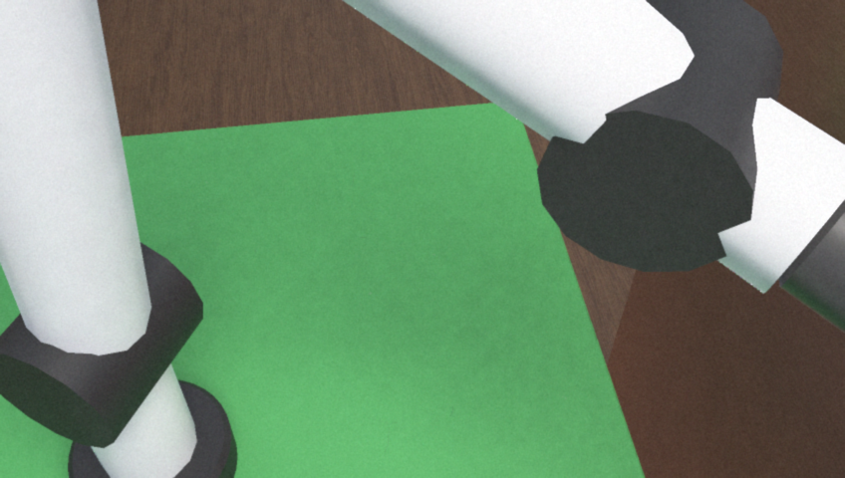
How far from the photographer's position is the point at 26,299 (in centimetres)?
39.1

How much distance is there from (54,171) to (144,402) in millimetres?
198

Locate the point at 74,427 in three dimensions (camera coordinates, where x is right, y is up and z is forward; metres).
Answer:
(-0.186, -0.101, 0.455)

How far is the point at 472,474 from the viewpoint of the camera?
585mm

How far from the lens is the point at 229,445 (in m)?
0.564

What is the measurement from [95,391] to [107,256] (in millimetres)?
85

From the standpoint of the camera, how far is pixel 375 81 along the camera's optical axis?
215.3 cm

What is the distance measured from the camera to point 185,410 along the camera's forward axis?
538 mm

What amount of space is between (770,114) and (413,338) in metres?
0.392

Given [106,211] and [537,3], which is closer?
[537,3]

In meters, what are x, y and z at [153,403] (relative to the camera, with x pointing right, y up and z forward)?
(-0.154, -0.095, 0.490)

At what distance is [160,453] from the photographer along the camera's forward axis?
52.1cm

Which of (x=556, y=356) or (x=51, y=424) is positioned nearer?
(x=51, y=424)

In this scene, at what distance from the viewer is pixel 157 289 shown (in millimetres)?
459

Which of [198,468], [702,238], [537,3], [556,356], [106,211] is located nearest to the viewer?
[537,3]

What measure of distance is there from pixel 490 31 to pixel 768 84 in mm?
128

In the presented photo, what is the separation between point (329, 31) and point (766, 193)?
2097 mm

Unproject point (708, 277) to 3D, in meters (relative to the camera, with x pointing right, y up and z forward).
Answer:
(0.301, -0.040, 0.895)

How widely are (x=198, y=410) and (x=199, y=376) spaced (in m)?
0.062

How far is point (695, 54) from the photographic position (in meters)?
0.313

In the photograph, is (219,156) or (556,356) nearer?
(556,356)

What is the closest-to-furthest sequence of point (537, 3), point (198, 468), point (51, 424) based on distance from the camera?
point (537, 3)
point (51, 424)
point (198, 468)

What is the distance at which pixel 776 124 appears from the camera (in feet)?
1.018
